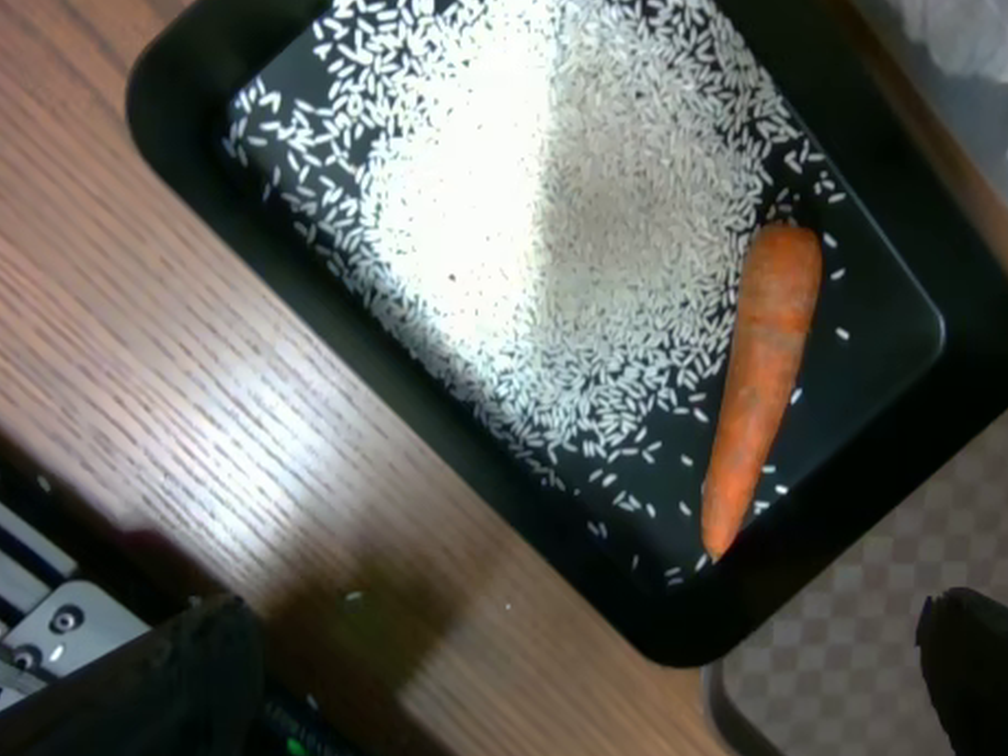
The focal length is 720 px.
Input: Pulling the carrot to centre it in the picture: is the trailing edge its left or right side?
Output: Right
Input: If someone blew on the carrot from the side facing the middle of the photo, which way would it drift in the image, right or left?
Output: Right
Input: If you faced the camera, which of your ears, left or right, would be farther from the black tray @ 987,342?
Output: Right
